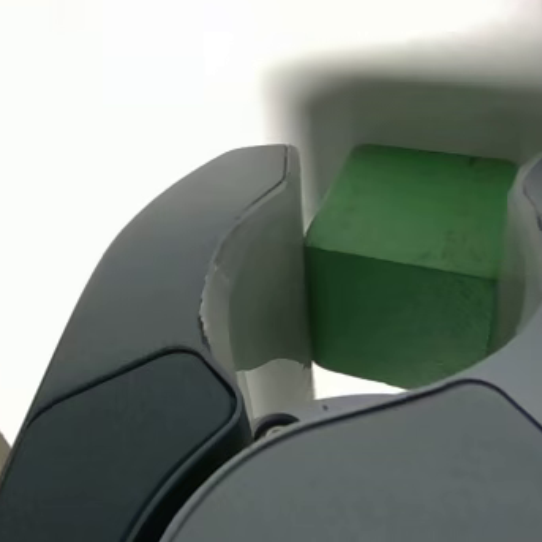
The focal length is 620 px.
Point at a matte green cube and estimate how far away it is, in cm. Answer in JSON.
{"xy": [405, 236], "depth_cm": 11.7}
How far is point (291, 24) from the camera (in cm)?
14.1
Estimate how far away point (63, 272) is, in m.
0.238
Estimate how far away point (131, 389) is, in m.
0.071
